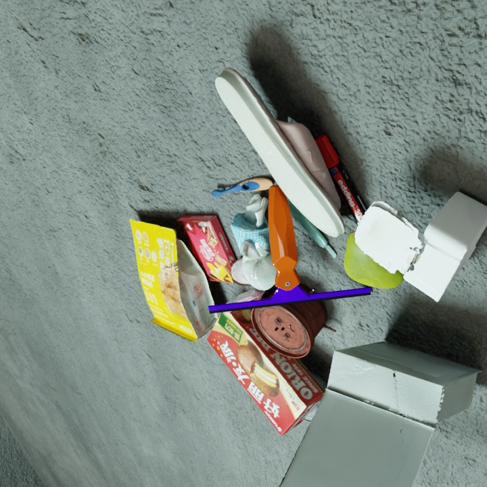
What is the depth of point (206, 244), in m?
1.107
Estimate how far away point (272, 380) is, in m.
1.108
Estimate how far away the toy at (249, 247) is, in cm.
100.0
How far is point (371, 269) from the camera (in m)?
0.841
